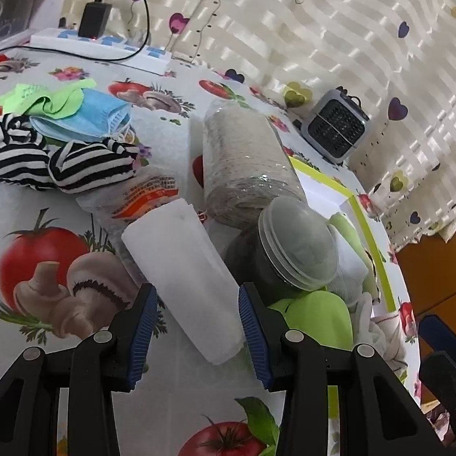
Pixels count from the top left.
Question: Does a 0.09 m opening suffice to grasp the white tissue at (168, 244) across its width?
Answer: Yes

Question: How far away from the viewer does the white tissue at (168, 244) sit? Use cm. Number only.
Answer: 15

